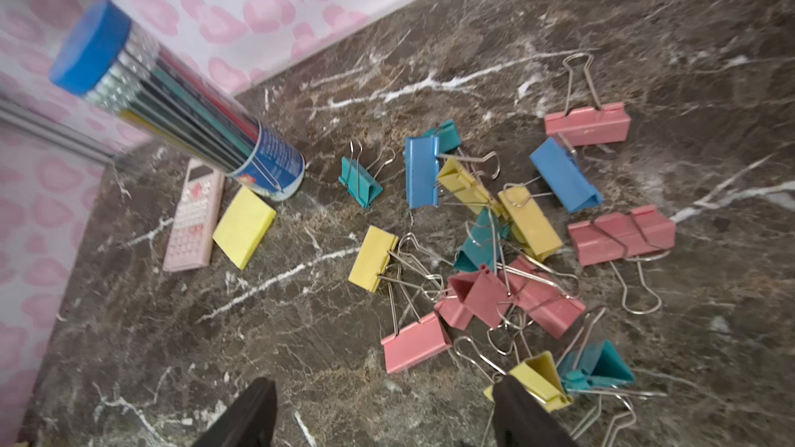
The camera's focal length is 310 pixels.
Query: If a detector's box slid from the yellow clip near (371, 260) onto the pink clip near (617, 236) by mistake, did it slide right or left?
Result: right
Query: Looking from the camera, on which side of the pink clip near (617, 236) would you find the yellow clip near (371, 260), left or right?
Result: left
